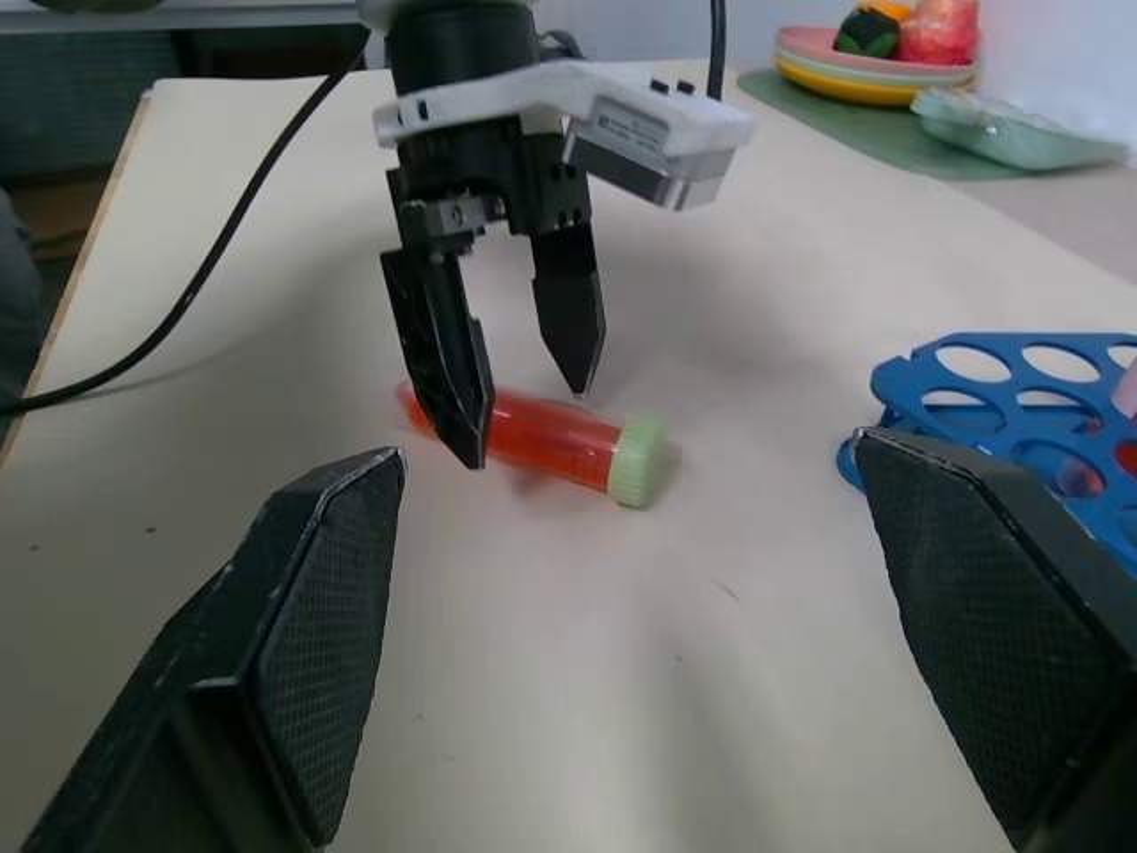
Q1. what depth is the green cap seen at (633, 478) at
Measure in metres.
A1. 0.249 metres

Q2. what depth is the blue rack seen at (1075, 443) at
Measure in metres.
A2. 0.241 metres

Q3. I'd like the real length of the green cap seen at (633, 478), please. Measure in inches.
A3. 1.3 inches

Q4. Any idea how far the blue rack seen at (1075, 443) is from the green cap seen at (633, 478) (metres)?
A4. 0.153 metres

